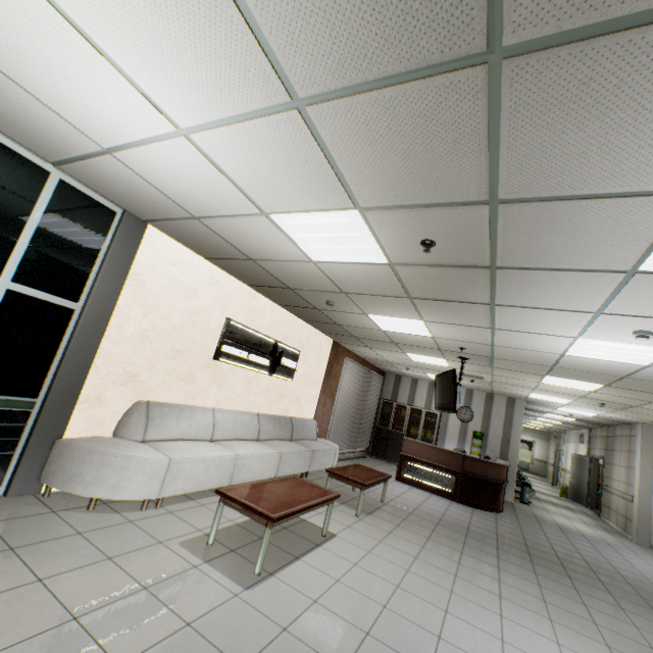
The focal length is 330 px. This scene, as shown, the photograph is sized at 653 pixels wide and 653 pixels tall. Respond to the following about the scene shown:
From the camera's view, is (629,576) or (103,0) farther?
(629,576)

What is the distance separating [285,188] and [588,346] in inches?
180

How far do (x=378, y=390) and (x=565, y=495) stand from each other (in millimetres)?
10629

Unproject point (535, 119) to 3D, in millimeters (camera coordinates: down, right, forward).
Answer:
(-1017, 1027, 1606)

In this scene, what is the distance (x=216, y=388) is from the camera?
559cm

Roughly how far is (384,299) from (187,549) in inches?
147

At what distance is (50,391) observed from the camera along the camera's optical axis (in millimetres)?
3506

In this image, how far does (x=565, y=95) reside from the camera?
1.46 metres

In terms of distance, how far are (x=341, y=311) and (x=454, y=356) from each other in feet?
9.94

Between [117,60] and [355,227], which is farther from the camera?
[355,227]

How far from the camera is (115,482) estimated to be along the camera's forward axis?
3482 millimetres

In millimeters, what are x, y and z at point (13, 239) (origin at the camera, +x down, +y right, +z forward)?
(-847, -3038, 3172)

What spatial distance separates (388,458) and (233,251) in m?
10.2

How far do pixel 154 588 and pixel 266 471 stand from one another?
3.09m

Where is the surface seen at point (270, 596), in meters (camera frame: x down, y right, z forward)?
(2.32, -0.48, 2.81)

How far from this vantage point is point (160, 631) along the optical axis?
2.17 metres

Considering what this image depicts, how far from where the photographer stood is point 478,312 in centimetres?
432

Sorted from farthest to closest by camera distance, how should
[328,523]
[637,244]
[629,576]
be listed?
[629,576] → [328,523] → [637,244]

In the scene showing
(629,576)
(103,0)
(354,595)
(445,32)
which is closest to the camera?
(445,32)

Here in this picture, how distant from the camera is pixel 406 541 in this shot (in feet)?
15.9

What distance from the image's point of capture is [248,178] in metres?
2.68

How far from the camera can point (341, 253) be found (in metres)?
3.62

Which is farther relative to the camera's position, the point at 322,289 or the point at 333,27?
the point at 322,289
